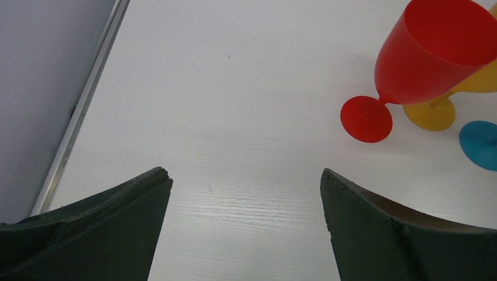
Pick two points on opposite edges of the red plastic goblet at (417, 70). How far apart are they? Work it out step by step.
Physical span ≈ 7.5 cm
Edge pixels: (390, 32), (436, 96)
Span in pixels = √((436 − 390)² + (96 − 32)²) = 79 px
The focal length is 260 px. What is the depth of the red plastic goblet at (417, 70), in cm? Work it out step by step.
Distance = focal length × physical span ÷ span in pixels = 260 × 7.5 ÷ 79 = 24.7 cm
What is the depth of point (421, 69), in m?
0.21
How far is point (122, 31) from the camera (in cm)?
42.9
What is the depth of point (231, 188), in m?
0.33
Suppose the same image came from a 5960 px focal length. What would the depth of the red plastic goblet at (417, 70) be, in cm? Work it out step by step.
Distance = focal length × physical span ÷ span in pixels = 5960 × 7.5 ÷ 79 = 565.8 cm
